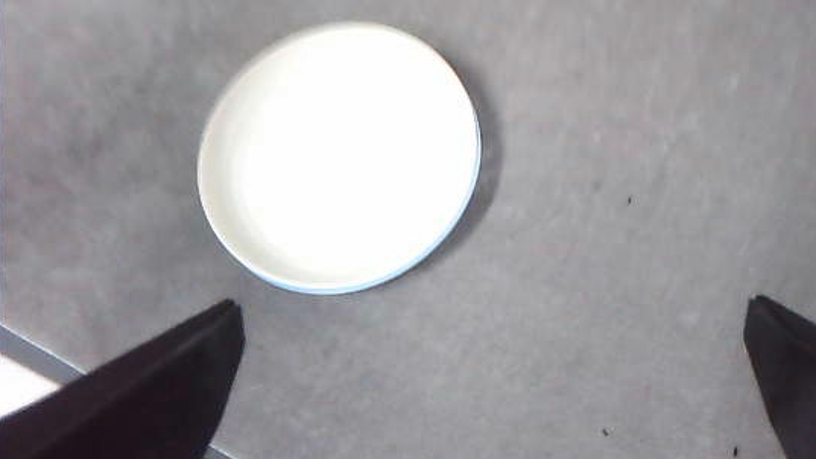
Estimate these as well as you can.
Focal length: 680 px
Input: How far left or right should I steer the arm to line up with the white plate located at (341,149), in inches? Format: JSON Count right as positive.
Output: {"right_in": -4.5}
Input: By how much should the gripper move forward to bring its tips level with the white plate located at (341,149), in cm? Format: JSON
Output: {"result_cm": 37.3}
